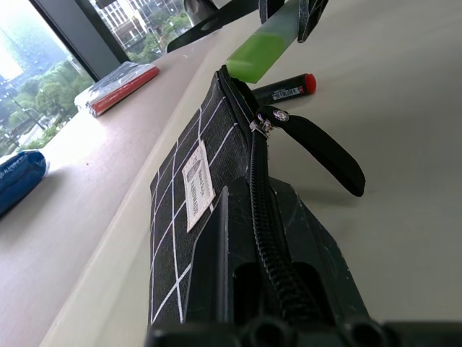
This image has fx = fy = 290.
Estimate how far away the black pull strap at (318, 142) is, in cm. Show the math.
Real size ≈ 1.1 cm
Edge pixels: (310, 152), (326, 133)
Apparent size = √((326 - 310)² + (152 - 133)²) = 25 px
Depth = focal length × real size / apparent size = 290 × 1.1 / 25 = 12.8 cm
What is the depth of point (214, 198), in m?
0.133
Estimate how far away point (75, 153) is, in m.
0.464
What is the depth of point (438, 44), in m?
0.218
